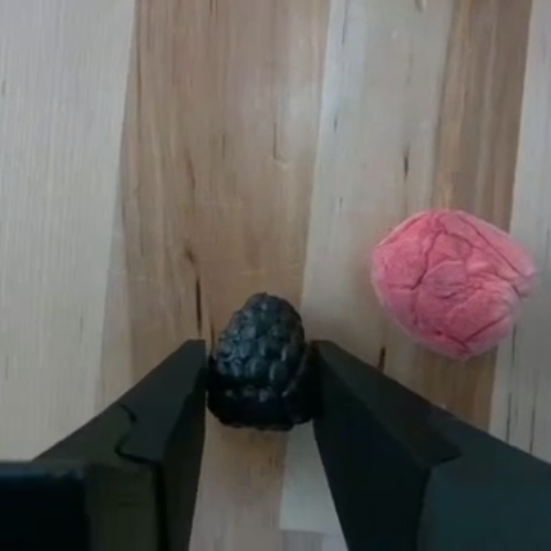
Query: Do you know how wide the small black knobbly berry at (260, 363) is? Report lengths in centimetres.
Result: 2.0 cm
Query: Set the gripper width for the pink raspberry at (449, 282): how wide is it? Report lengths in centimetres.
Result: 2.8 cm
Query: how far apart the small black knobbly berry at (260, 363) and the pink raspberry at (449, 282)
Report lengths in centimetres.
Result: 3.8 cm
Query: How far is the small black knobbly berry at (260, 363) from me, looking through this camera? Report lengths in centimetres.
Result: 9.5 cm
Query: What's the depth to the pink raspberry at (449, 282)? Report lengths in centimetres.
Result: 9.0 cm
